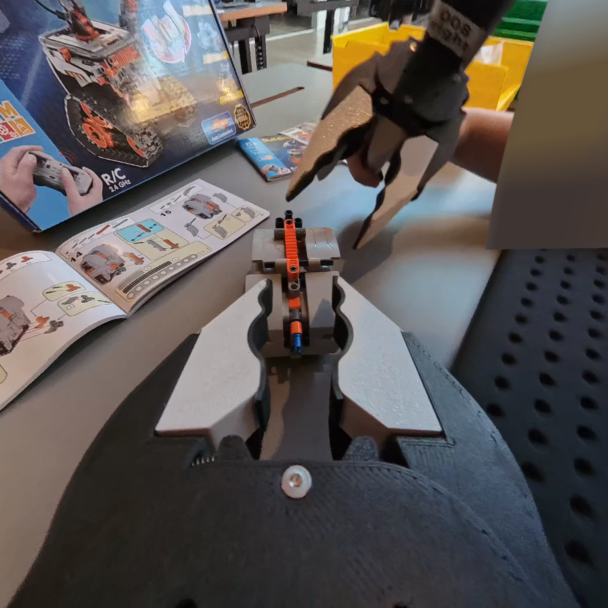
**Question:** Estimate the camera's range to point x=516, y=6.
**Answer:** 41.7in

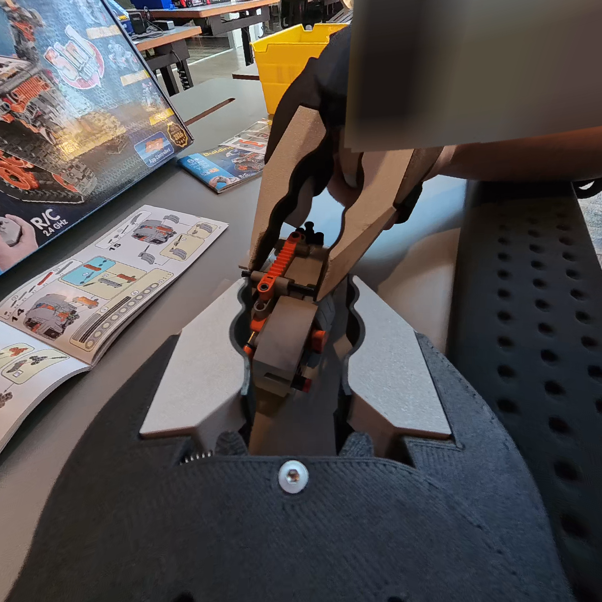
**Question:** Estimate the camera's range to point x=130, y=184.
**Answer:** 12.1in

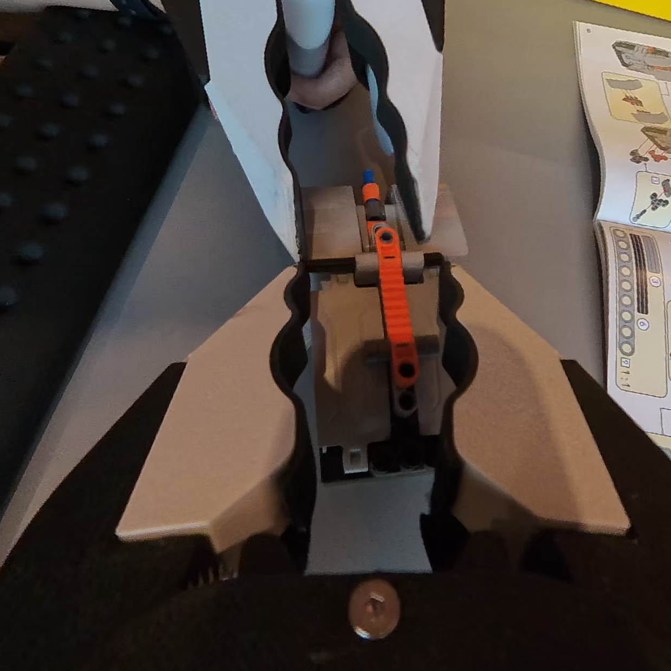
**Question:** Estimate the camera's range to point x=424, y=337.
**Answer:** 5.6in

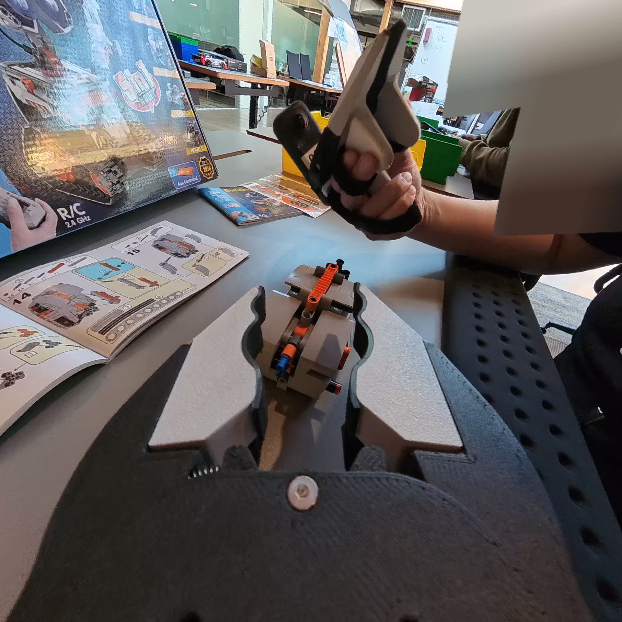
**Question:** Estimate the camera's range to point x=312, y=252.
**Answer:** 13.8in

